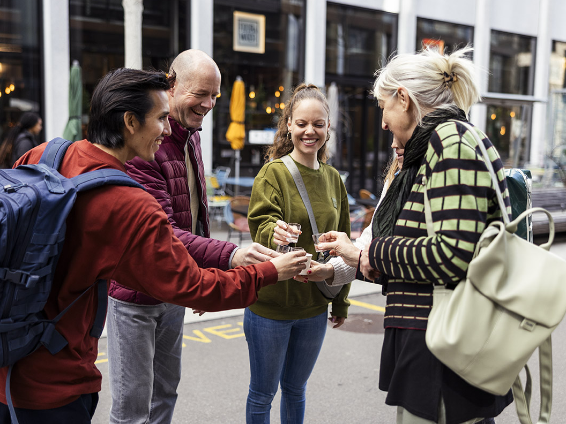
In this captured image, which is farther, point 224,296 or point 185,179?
point 185,179

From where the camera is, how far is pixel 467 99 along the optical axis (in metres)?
2.35

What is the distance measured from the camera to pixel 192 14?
12.3 meters

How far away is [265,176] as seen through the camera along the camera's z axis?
10.4 feet

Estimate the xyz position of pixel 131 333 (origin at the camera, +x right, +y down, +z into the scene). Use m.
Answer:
(-0.71, 0.56, 2.78)

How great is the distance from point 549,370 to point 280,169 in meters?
1.63

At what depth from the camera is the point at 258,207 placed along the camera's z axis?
3.10 meters

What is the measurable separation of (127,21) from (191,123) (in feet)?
22.8

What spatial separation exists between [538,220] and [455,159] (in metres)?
9.45

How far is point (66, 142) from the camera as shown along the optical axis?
7.24ft

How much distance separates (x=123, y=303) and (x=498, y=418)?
2.91 m

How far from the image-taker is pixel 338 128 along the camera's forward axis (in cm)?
1513

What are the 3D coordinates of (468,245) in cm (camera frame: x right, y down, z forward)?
(62, 11, 198)

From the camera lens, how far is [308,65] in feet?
46.8

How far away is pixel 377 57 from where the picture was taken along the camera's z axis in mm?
15645

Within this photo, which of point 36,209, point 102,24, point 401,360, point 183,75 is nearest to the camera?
point 36,209

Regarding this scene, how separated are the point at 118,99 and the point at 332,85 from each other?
11768mm

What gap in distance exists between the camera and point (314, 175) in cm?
328

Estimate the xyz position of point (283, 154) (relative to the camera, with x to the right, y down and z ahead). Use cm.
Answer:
(0, -33, 347)

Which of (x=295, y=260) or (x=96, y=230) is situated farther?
(x=295, y=260)

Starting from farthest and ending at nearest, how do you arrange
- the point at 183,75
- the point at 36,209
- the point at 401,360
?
the point at 183,75 > the point at 401,360 > the point at 36,209

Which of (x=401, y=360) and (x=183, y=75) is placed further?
(x=183, y=75)

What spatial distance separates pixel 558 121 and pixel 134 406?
580 inches
